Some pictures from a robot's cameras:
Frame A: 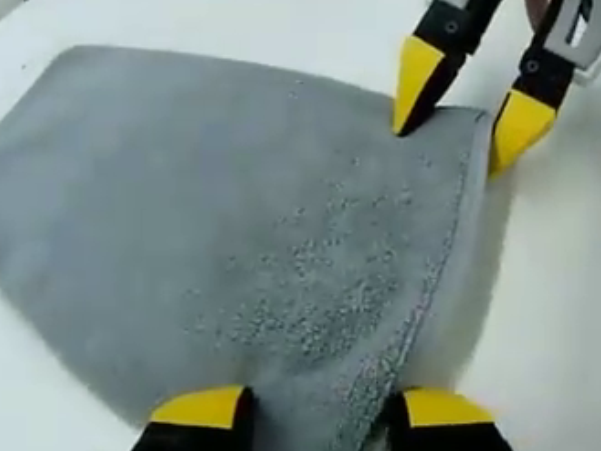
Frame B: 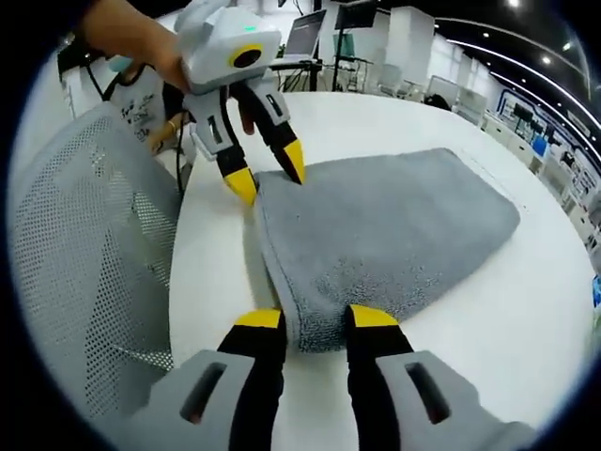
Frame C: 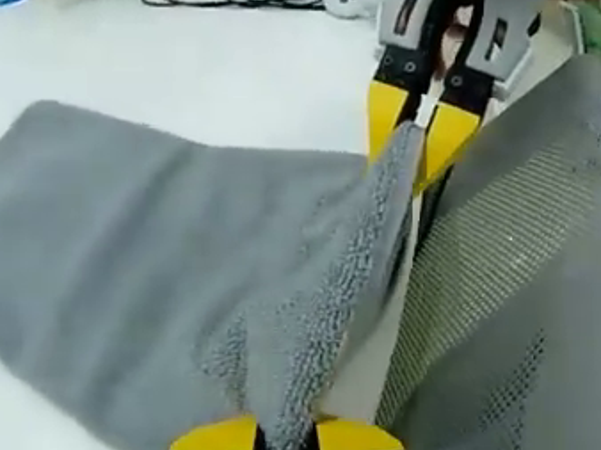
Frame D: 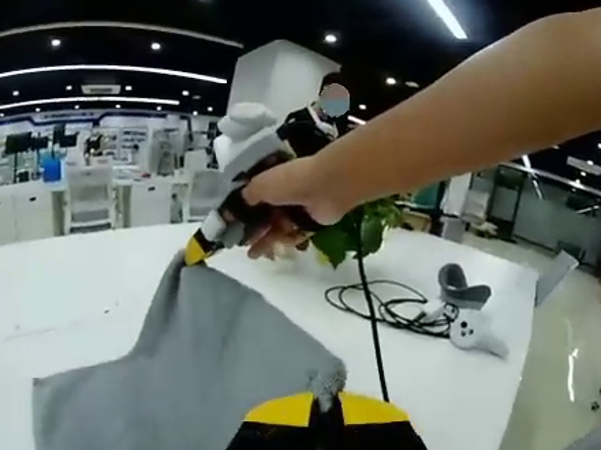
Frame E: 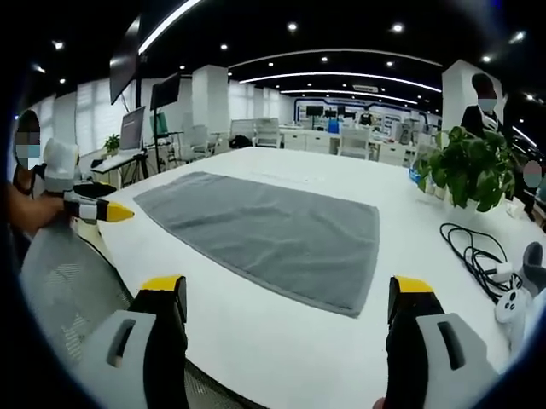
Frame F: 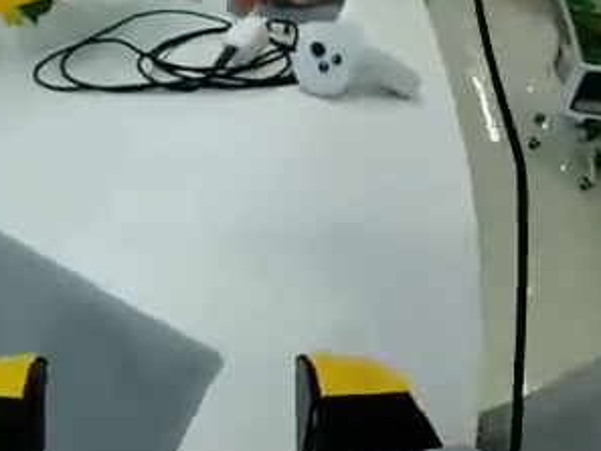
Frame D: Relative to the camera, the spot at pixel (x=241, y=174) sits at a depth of 30.3 cm.
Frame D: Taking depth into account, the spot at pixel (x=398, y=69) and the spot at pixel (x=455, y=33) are 158.8 cm apart.
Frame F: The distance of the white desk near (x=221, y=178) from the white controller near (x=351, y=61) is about 18.8 cm.
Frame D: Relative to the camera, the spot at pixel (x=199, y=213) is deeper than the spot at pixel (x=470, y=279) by 187.5 cm.
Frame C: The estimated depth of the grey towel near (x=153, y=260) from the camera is 22.0 cm.
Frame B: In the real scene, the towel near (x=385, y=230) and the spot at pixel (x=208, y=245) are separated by 16.4 cm, point to point.
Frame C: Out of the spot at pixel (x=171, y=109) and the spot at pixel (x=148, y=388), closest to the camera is the spot at pixel (x=148, y=388).
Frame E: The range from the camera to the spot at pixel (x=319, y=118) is 587.3 cm.
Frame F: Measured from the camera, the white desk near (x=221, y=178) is 31.2 cm away.
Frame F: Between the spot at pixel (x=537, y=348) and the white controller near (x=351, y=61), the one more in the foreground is the white controller near (x=351, y=61).
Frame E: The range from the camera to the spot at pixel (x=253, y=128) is 307.8 cm.
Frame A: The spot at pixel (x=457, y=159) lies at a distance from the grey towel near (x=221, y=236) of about 11.2 cm.
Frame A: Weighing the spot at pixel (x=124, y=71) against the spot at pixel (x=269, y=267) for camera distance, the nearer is the spot at pixel (x=269, y=267).
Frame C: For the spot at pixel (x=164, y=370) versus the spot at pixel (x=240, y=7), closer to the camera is the spot at pixel (x=164, y=370).
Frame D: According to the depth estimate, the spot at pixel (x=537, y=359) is 164.9 cm from the camera.
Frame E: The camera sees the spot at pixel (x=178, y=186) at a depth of 60.6 cm.
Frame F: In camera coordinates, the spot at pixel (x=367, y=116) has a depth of 40.0 cm.
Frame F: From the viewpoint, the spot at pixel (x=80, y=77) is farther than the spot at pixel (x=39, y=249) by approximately 16.0 cm.
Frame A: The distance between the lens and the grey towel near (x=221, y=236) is 16.5 cm.
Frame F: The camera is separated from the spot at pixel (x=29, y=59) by 43.0 cm.
